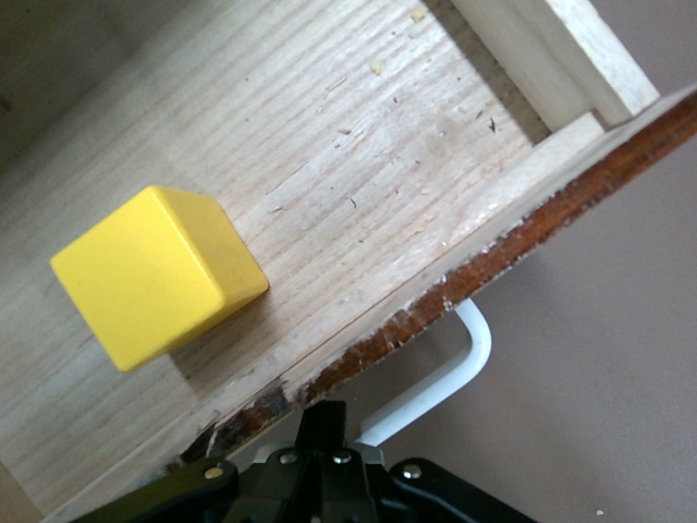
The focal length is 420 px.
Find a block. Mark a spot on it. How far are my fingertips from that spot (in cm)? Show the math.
Where the fingertips would meet: pixel (325, 425), depth ≈ 16.4 cm
Block: pixel (166, 267), depth ≈ 14.4 cm
Forward = object depth − fingertip depth = 14.4 − 16.4 = -2.0 cm
Right of the fingertips ≈ -5.3 cm
Down from the fingertips ≈ -6.2 cm
Total distance = √(forward² + right² + down²) = √((-2.0)² + (-5.3)² + (-6.2)²) = 8.4 cm
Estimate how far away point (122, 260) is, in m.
0.146
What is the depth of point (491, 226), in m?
0.130
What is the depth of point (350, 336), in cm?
12.8
